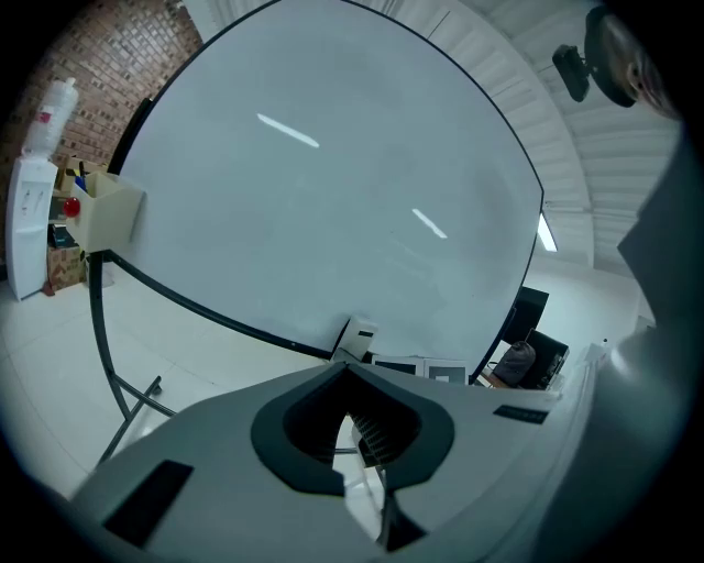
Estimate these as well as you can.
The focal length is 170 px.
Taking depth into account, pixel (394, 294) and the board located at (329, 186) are 0.23 m apart.
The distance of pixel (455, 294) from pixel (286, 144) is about 0.48 m.
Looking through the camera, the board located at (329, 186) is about 0.25 m away.
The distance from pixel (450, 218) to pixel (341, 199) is 0.24 m.
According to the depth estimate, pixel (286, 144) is 0.22 m from the camera.
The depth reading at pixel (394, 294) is 0.33 m.
